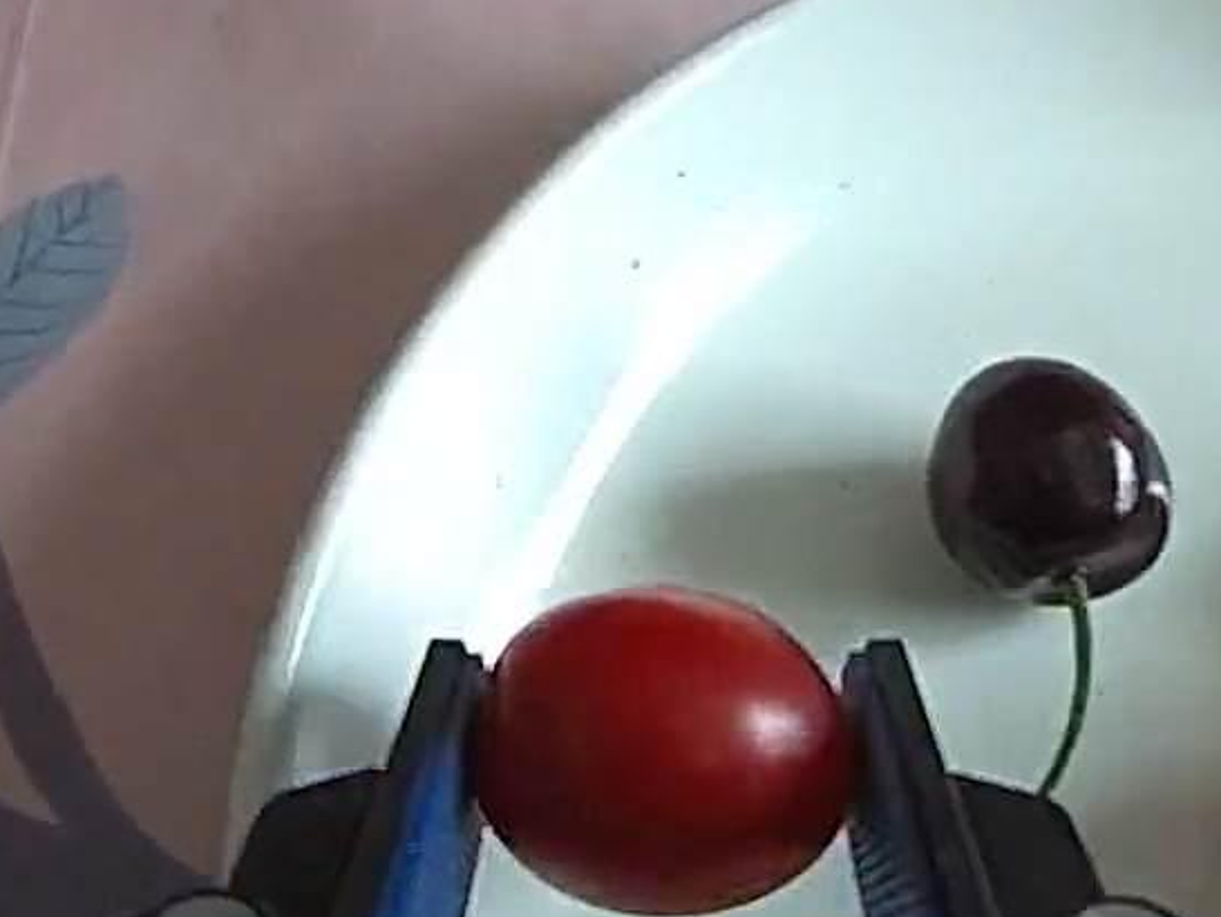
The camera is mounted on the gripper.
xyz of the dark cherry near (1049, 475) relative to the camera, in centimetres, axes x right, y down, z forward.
[4.1, 1.6, 14.0]

